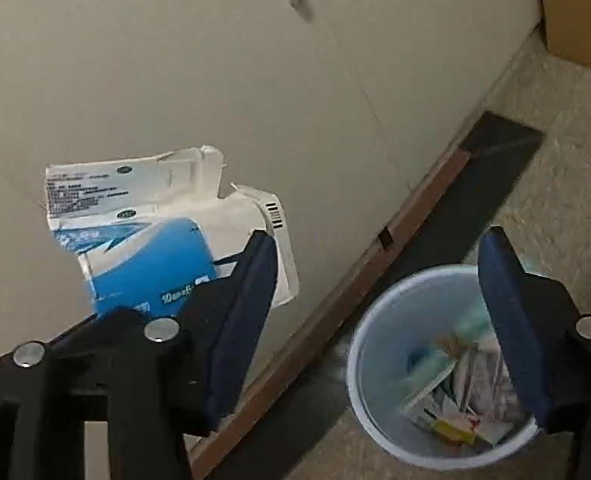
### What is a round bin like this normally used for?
Holding rubbish.

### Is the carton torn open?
Yes, it is.

### Which one's nearer, the trash bin located at [437, 382] or the surface at [270, 135]? Format: JSON
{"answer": "surface at [270, 135]"}

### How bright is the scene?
Rather dim.

### Of the point located at [471, 321] and the point located at [498, 146], which one is farther from the camera? Format: JSON
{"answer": "point located at [498, 146]"}

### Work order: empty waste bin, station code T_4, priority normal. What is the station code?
T_4

